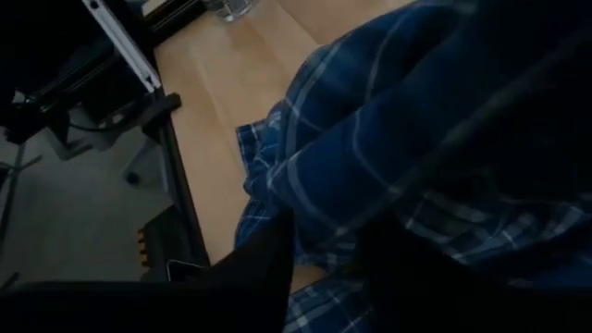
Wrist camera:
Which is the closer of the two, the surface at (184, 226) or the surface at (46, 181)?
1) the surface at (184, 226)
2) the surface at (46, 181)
1)

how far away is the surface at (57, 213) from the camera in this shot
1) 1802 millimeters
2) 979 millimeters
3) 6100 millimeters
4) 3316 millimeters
1)

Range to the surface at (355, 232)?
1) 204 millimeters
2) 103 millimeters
2)

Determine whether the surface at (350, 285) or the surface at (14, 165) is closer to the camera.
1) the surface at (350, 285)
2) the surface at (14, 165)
1)

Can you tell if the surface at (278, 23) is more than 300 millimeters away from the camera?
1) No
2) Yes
2)

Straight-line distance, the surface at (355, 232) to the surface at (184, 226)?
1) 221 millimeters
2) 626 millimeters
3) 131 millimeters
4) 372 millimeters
1)

